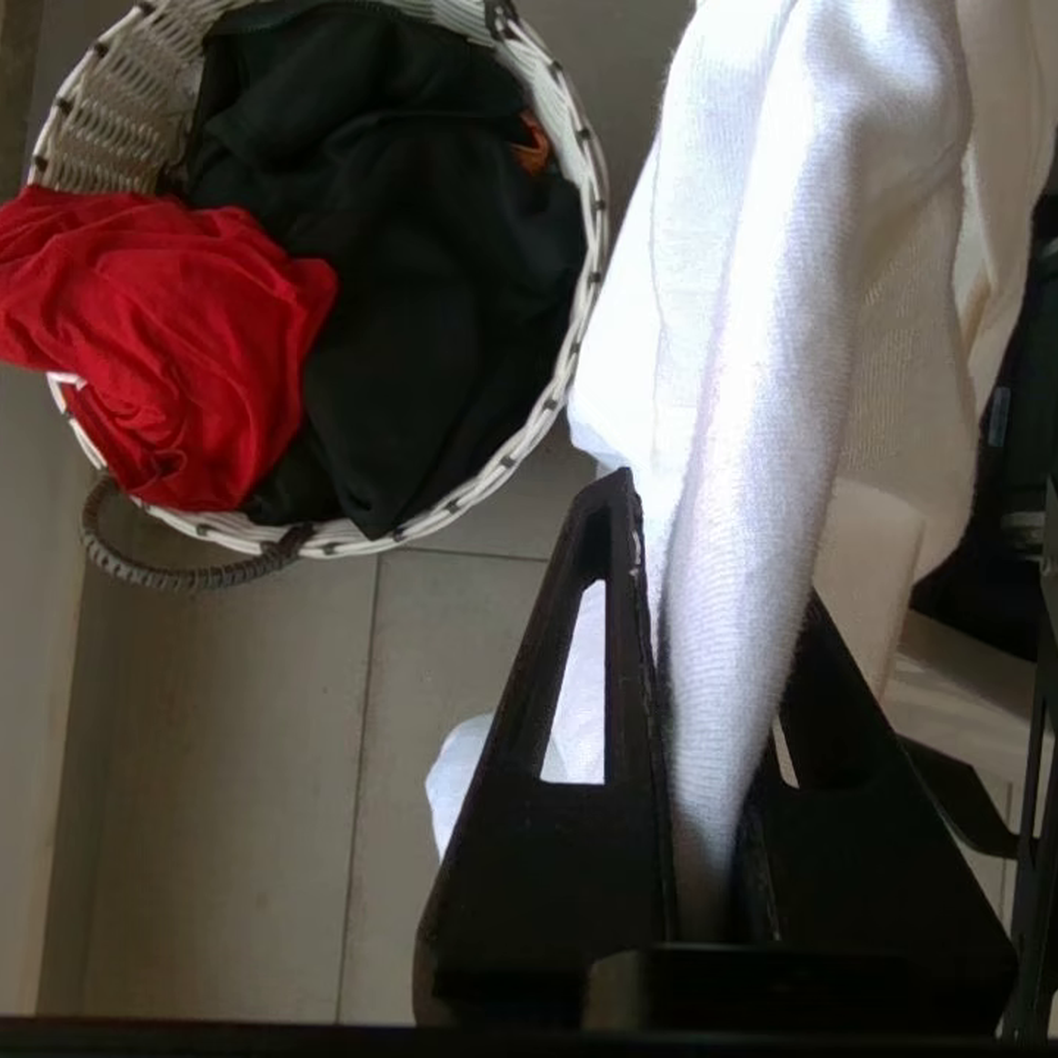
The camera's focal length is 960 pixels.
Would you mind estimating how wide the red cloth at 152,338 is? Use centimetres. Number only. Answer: 22.6
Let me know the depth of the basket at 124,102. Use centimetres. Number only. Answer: 63.7
